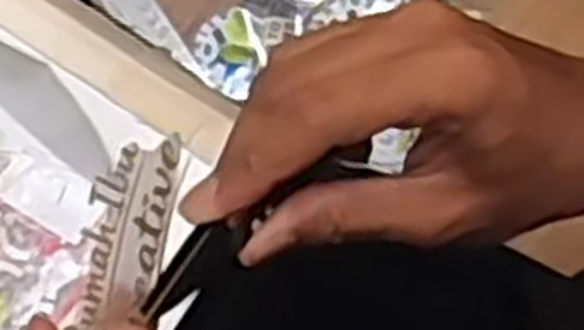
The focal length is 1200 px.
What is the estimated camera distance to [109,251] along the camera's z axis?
1.049ft

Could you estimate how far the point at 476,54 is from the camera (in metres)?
0.35

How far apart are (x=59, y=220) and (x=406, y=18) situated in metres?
0.26

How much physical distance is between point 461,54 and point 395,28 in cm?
2.6

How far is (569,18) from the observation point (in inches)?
30.65

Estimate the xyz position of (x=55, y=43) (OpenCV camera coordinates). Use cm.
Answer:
(-11.6, -5.9, 58.3)

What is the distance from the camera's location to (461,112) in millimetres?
350

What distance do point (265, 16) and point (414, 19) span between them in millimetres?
410

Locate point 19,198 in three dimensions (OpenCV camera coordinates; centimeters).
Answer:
(-12.9, 1.6, 56.5)

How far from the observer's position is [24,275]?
55.5 centimetres

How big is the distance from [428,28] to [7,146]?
27.5 centimetres

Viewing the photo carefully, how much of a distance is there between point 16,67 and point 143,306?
0.24 meters

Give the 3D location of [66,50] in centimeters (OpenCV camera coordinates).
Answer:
(-11.0, -5.6, 58.2)

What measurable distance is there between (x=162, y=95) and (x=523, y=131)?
0.26 metres

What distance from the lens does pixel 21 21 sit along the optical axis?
1.920ft

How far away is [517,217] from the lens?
0.39 m

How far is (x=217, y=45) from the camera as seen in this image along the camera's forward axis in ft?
2.48

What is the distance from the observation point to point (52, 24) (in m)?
0.59
